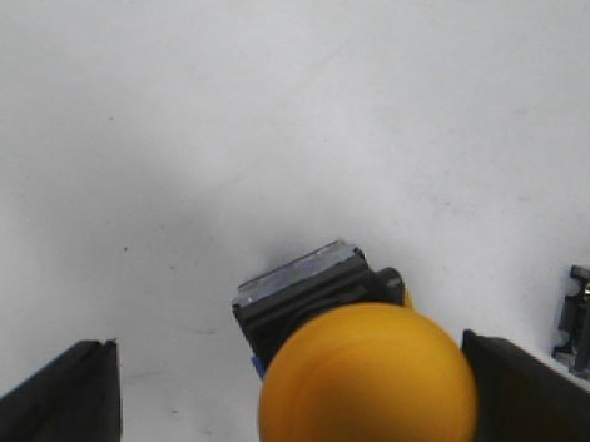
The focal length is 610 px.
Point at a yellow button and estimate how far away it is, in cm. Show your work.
Position in the image: (368, 397)
Edge pixels: (259, 411), (475, 411)
Span in pixels = 475 − 259 = 216 px
Actual span ≈ 3.7 cm
Distance = focal length × actual span / span in pixels = 610 × 3.7 / 216 = 10.4 cm
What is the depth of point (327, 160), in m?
0.175
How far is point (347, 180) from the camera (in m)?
0.176
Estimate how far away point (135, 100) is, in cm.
16.7
